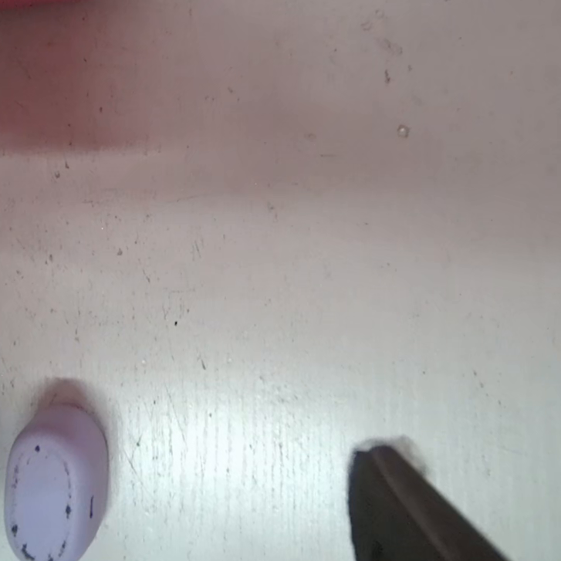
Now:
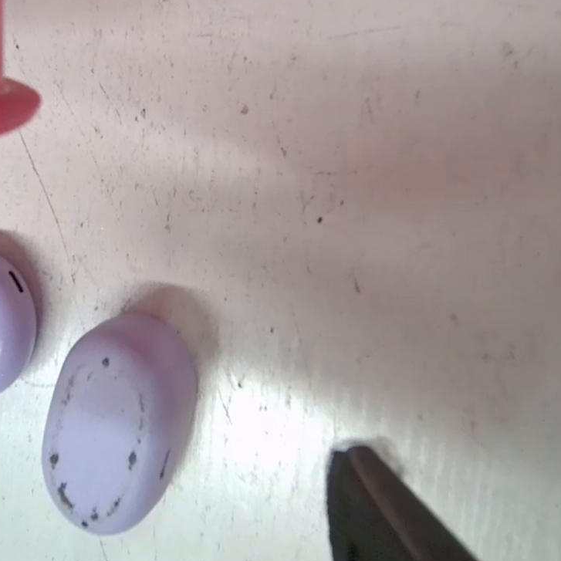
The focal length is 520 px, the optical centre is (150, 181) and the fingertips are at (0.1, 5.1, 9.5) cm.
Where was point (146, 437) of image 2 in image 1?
[74, 493]
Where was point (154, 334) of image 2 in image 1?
[73, 419]
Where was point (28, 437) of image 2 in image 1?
out of view
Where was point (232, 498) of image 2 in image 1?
[142, 525]
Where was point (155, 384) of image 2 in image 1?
[76, 454]
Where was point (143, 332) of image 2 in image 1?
[64, 420]
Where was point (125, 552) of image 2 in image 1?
out of view
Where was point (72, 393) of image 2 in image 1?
[18, 477]
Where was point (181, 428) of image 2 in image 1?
[100, 483]
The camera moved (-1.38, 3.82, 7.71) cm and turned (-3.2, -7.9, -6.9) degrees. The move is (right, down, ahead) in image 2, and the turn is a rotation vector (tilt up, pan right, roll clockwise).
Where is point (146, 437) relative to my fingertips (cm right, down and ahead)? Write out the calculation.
Same point in image 1: (74, 493)
Lens distortion: small, but non-square pixels can throw off triangulation
Depth ~ 14.7 cm
Right of the camera ~ -0.1 cm
Down from the camera ~ 6.8 cm
Offset = (right, down, depth) - fingertips = (-0.1, 6.8, 14.7) - (0.1, 5.1, 9.5) = (-0.2, 1.7, 5.2) cm
Is that point where the fingertips would close? no
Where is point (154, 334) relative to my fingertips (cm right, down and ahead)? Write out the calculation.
Same point in image 1: (73, 419)
Lens distortion: small, but non-square pixels can throw off triangulation
Depth ~ 16.4 cm
Right of the camera ~ 0.1 cm
Down from the camera ~ 4.5 cm
Offset = (right, down, depth) - fingertips = (0.1, 4.5, 16.4) - (0.1, 5.1, 9.5) = (0.0, -0.6, 6.9) cm
Is that point where the fingertips would close? no
